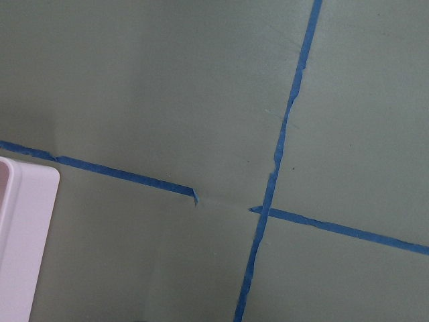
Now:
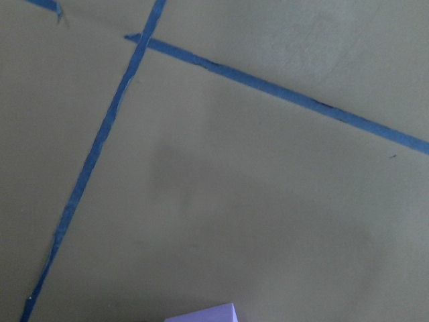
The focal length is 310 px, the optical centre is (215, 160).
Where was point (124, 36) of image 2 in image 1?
[249, 209]
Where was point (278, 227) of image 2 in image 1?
out of view
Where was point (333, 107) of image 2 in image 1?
[414, 244]
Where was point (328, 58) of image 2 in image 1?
[405, 207]
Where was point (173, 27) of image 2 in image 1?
[285, 198]
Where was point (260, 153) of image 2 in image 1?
[366, 285]
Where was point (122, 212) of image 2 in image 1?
out of view
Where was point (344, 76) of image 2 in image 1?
[419, 219]
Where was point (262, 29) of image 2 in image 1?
[353, 191]
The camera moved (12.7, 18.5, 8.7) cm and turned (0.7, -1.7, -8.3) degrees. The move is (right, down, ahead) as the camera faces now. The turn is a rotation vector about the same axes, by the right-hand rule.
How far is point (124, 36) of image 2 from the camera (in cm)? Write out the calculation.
Match in image 1: (249, 209)
Lens distortion: small
Without the rotation = (249, 209) rotated by (-0.7, 1.7, 8.3) degrees = (251, 218)
Disparity in y = 218 − 36 = 182 px
Pixels from centre = 218 − 160 = 58 px
Depth = (focal length × move down − pixels from centre × move ahead) / disparity = (310 × 18.5 − 58 × 8.7) / 182 = (5735 − 504.6) / 182 = 5230.4 / 182 = 28.7 cm
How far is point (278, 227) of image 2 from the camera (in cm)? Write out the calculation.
Match in image 1: out of view, so can't triangulate
Depth by eye ≈ 26.9 cm
